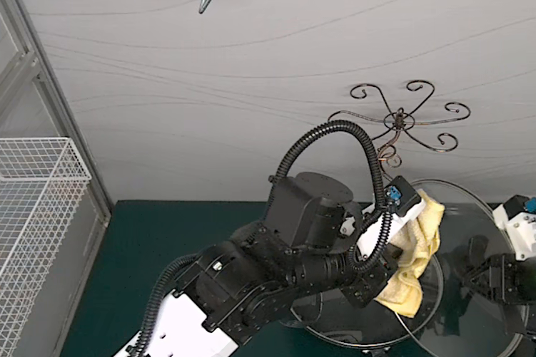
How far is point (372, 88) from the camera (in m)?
1.000
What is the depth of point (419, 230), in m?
0.601
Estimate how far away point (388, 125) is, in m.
0.932
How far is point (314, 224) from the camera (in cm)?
47.2
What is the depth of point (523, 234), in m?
0.710
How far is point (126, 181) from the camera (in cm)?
120.4
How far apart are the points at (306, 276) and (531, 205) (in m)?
0.366
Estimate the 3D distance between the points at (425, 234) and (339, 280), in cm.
12.9
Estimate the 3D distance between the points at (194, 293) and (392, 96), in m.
0.651
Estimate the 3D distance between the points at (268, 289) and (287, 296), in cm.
2.8
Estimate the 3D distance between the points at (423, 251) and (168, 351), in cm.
29.6
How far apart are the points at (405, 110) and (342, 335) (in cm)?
48.8
